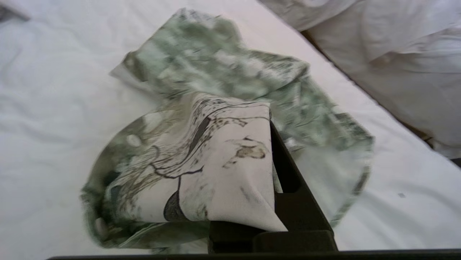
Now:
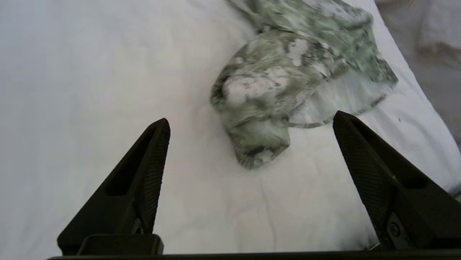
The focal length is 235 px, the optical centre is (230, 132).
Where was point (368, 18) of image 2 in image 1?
[303, 69]
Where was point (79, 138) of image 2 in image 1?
out of view
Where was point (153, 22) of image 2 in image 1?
out of view
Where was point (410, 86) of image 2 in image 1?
[391, 134]
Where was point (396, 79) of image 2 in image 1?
[371, 137]
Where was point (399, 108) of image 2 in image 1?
[392, 175]
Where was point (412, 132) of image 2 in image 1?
[427, 207]
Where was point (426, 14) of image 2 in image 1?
[361, 27]
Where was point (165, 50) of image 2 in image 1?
out of view
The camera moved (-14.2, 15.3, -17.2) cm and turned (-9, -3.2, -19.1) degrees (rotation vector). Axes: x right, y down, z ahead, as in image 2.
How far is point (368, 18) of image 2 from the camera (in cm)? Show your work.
Same point in image 1: (303, 69)
Lens distortion: small
Corrected for the turn = (303, 69) rotated by (9, 3.2, 19.1) degrees = (346, 59)
Shift in y = 59 - 18 = 41 px
Pixels from centre = 59 - 132 = -73 px
Depth = (focal length × move down - pixels from centre × move ahead) / shift = (235 × 15.3 - (-73) × (-17.2)) / 41 = (3595.5 - 1255.6) / 41 = 2339.9 / 41 = 57.1 cm
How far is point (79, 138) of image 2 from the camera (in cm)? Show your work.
Same point in image 1: out of view, so can't triangulate
Estimated depth ≈ 34.7 cm
